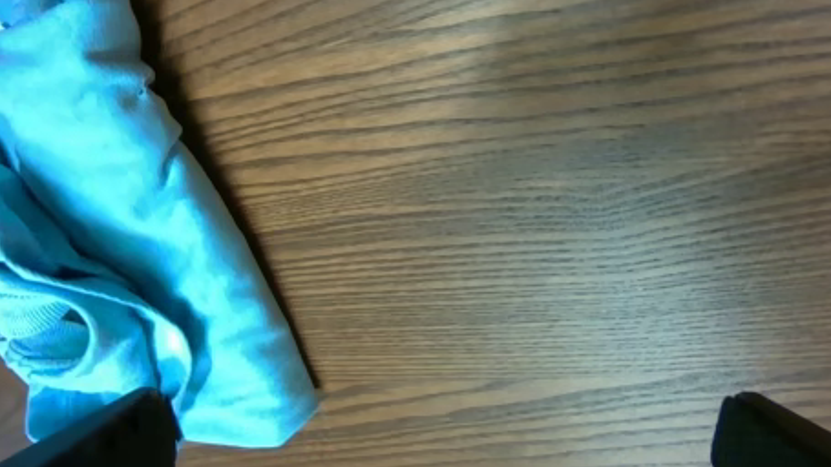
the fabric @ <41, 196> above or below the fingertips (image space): above
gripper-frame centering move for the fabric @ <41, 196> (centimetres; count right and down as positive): -16.4, 2.4
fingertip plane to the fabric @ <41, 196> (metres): 0.145
